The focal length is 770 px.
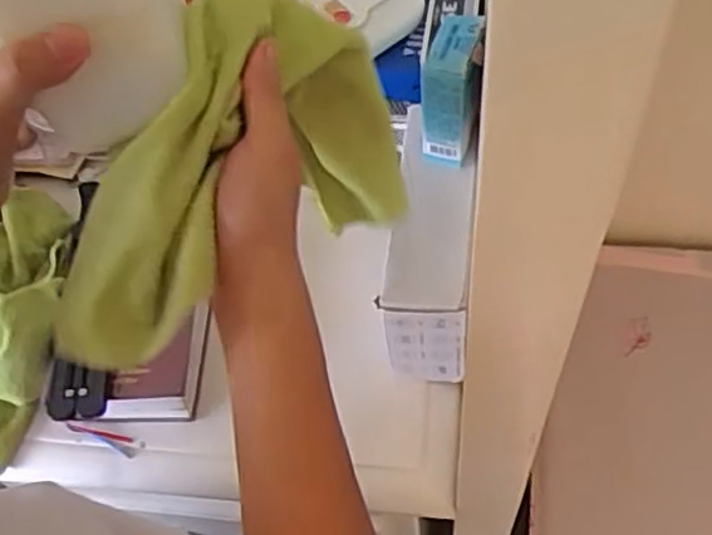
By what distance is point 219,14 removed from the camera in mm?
383

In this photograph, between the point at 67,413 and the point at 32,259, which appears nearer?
the point at 67,413

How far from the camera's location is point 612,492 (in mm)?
911

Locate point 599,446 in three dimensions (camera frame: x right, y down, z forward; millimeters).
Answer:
(302, 222, 944)

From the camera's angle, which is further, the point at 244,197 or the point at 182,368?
the point at 182,368

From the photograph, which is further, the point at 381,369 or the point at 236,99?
the point at 381,369

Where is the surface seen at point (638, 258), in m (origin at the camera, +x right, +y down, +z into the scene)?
(0.381, -0.013, 1.033)

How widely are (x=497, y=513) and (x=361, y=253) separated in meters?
0.263

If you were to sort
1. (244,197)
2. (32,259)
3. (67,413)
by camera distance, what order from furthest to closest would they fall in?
(32,259) → (67,413) → (244,197)

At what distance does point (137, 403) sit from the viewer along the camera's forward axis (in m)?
0.661

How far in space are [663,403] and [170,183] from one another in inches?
30.51

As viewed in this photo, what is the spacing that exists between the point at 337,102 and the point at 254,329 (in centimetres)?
16.0

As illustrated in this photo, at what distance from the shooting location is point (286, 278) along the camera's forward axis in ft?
1.173

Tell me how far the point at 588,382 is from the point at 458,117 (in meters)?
0.519

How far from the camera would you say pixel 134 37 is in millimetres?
330

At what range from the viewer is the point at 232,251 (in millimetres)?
358

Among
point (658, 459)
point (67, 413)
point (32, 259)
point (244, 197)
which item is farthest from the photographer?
point (658, 459)

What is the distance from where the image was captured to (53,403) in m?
0.623

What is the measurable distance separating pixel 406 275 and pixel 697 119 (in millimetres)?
540

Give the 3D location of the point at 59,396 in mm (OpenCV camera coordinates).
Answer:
(-238, 103, 626)

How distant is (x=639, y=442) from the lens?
930 mm

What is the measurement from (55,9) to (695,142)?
0.867 meters

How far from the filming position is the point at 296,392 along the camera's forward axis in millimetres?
368
